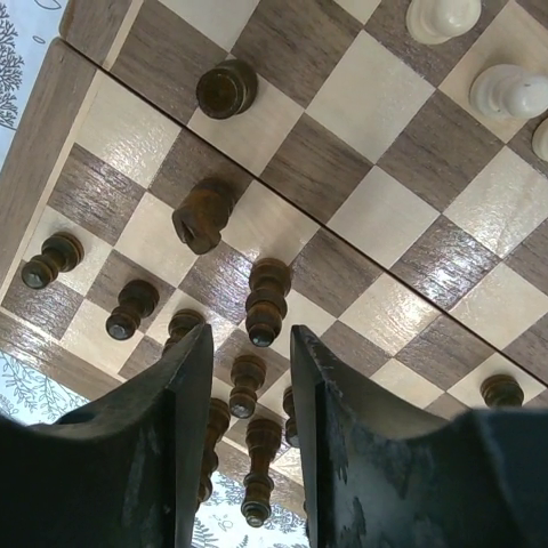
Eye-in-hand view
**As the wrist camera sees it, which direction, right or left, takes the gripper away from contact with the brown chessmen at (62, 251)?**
right

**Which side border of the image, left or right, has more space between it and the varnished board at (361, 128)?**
left

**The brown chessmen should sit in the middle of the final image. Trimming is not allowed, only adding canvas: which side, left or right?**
left

